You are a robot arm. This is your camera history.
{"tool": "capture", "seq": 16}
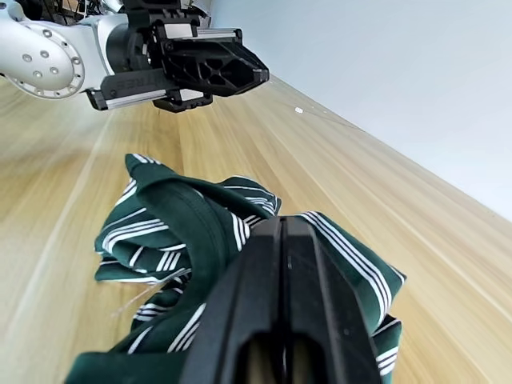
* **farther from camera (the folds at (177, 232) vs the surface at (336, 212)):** The surface at (336, 212)
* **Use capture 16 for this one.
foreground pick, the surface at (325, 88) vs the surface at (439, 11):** The surface at (439, 11)
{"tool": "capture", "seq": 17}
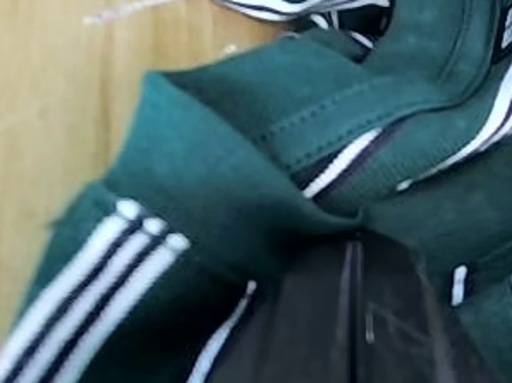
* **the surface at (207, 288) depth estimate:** 3.3 in
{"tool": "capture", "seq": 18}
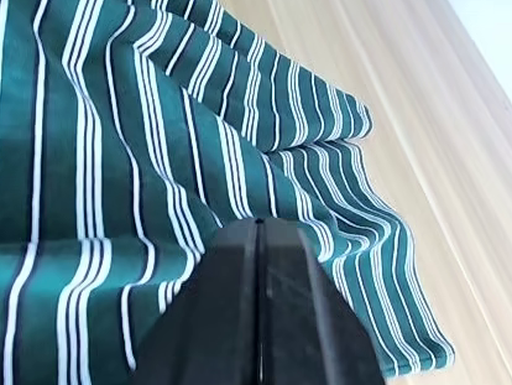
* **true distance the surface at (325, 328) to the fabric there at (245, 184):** 5.8 in
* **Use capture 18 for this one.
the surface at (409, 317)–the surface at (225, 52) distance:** 8.6 in
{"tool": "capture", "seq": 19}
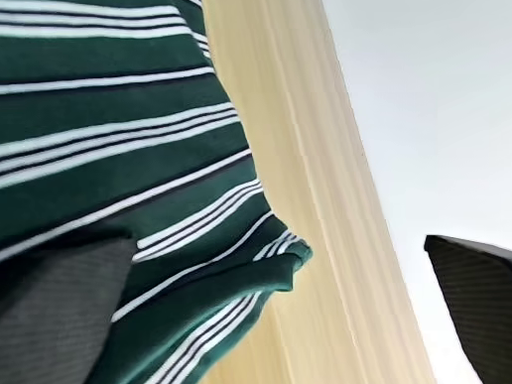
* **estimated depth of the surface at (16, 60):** 3.8 in
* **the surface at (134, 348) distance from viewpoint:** 3.9 in
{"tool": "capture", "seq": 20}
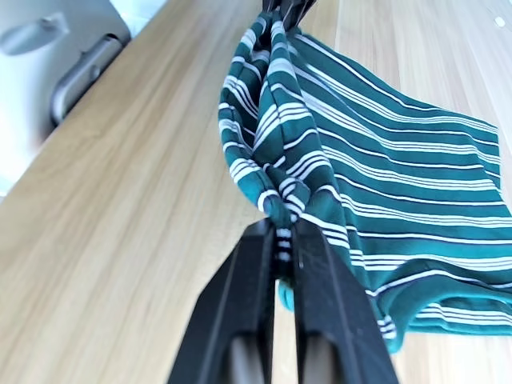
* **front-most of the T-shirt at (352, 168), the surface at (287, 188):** The surface at (287, 188)
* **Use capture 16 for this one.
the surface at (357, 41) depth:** 28.1 in
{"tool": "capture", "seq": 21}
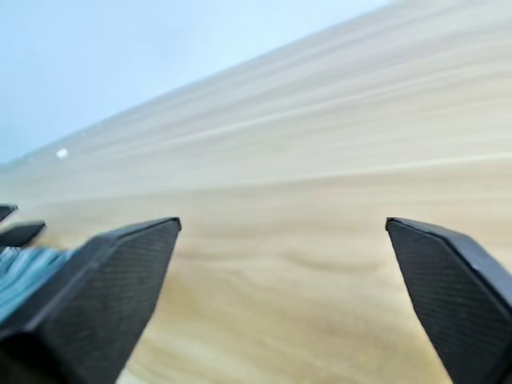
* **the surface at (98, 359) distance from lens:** 2.3 in
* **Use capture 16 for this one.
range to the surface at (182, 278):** 6.2 in
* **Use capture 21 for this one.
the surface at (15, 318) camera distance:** 1.8 in
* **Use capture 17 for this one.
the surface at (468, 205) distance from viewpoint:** 4.1 in
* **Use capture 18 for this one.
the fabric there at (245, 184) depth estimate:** 8.1 in
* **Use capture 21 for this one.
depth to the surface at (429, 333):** 2.9 in
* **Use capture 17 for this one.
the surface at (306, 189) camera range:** 3.6 in
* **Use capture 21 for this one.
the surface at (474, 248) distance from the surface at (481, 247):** 0.1 in
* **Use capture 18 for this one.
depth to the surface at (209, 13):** 10.2 in
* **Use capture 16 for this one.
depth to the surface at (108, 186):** 9.9 in
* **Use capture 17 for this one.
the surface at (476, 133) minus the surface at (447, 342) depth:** 1.7 in
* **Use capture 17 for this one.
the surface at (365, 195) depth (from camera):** 3.8 in
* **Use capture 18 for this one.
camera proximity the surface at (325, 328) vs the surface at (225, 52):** The surface at (325, 328)
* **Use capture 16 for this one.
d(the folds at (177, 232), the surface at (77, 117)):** 13.2 in
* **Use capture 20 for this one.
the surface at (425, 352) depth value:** 6.2 in
